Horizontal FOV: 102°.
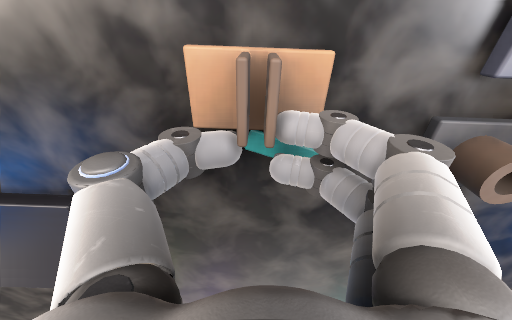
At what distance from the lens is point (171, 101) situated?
0.146 metres

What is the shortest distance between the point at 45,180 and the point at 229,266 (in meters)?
0.200

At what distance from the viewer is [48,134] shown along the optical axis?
0.161 m

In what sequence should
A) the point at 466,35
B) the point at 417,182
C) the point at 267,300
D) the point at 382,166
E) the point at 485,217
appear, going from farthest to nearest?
the point at 485,217
the point at 466,35
the point at 382,166
the point at 417,182
the point at 267,300

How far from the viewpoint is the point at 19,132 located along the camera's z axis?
0.527 feet

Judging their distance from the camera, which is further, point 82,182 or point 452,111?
point 452,111

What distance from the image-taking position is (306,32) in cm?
12.3

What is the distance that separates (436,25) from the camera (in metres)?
0.120

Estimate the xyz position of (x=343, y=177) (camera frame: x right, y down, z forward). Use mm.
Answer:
(50, 10, 118)

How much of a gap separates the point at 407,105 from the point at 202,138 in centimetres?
14.1

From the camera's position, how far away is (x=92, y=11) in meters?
0.119

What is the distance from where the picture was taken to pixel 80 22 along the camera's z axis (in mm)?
122

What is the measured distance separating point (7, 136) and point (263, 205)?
0.697 ft

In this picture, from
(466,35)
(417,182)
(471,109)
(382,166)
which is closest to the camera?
(417,182)

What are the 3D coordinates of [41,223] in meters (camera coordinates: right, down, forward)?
(-0.197, 0.058, 0.191)

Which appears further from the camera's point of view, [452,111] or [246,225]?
[246,225]

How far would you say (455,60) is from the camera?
5.11 inches

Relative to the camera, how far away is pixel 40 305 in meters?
0.310

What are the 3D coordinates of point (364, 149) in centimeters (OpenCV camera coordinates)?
(5.0, -0.5, 9.6)

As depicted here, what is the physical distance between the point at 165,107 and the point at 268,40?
0.083 metres

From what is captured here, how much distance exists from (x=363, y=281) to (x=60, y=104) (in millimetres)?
208

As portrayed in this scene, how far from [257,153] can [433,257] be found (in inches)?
5.19

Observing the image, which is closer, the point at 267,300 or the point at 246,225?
the point at 267,300
